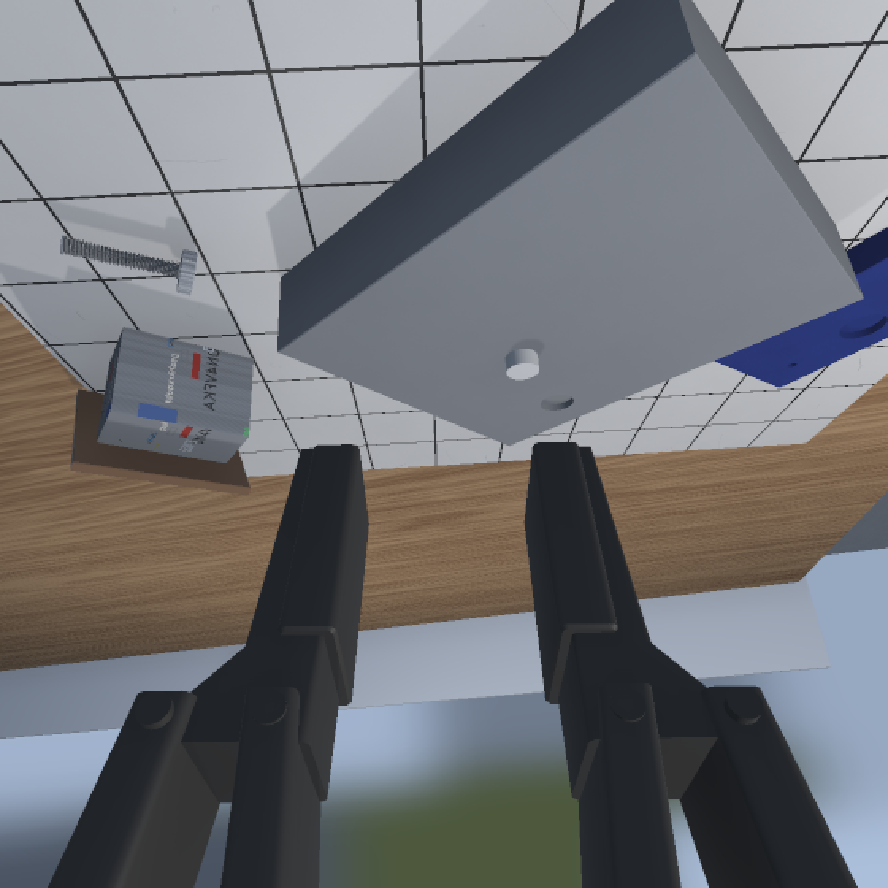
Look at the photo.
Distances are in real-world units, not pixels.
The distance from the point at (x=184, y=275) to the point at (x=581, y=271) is 0.167 meters.
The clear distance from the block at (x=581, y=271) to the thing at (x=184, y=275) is 0.038 meters.
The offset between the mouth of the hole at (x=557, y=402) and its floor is 0.004 meters.
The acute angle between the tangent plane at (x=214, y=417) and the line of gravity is 0 deg.
